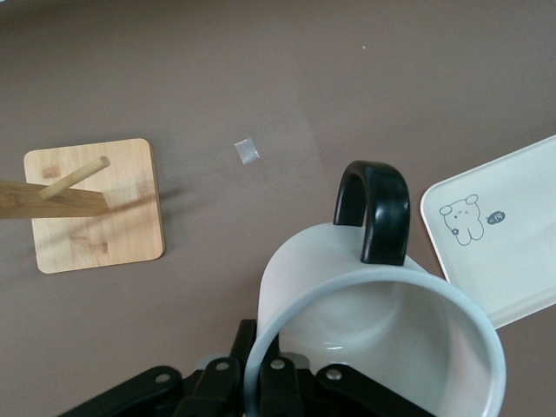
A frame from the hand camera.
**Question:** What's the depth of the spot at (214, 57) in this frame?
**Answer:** approximately 0.452 metres

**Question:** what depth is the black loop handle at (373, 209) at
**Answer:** approximately 0.123 metres

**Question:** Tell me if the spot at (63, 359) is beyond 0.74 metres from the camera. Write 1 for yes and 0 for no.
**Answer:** 0

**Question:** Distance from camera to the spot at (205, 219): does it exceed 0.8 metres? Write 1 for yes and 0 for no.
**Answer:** 0

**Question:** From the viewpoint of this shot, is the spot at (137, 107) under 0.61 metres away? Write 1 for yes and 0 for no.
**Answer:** 1

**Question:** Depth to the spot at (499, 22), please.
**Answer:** approximately 0.469 metres

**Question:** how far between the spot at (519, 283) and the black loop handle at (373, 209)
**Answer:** approximately 0.471 metres

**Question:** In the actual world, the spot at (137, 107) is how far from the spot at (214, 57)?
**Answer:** approximately 0.122 metres

